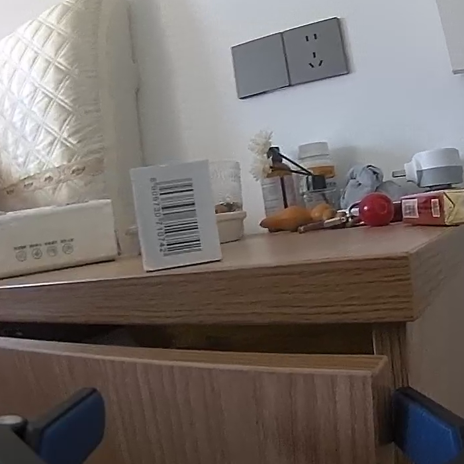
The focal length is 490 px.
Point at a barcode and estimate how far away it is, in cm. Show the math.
Position in the image: (175, 214)
Endpoints: (171, 180), (181, 253)
Size in the image = sqrt((181 - 171)**2 + (253 - 180)**2) = 74 px
Physical size ~ 3.7 cm
Distance = focal length * physical size / size in the image = 490 * 3.7 / 74 = 24.5 cm
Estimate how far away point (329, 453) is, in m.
0.122
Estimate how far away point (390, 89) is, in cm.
59.5
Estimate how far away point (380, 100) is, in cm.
60.6
